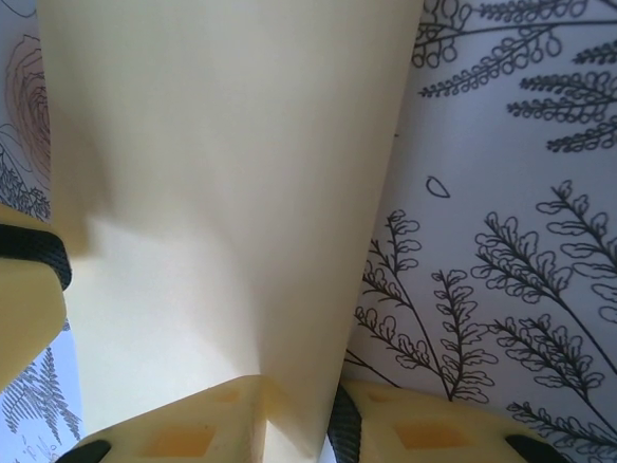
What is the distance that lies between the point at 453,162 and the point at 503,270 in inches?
0.74

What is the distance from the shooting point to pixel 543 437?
0.072m

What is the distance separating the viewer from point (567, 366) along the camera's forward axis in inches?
2.58

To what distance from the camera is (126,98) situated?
0.087 metres

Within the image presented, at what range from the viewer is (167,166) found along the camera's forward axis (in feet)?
0.287

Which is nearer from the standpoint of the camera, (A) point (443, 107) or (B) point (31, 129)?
(A) point (443, 107)

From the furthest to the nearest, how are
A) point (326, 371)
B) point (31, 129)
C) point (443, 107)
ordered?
point (31, 129)
point (326, 371)
point (443, 107)

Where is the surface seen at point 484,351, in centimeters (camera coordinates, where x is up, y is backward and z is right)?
(-2.1, -7.1, 3.0)

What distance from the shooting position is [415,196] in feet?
0.220

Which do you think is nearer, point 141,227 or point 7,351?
point 7,351

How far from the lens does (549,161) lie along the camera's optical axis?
0.187 feet

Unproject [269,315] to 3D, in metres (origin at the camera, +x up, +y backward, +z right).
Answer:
(-0.018, -0.087, -0.008)

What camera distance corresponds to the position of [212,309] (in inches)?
3.75

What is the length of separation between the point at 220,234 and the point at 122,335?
5.7 cm

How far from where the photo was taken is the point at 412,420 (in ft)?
0.231

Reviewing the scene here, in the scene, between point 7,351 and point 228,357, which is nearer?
point 7,351

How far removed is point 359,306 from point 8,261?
0.225ft

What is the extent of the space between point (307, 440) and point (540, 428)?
0.048 meters

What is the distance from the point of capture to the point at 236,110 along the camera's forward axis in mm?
75

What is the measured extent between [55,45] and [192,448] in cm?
9.1

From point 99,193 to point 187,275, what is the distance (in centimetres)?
3.1

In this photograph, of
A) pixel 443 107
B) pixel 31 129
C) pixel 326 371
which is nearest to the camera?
pixel 443 107

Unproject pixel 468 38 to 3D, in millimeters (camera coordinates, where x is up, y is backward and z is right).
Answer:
(26, -56, 22)
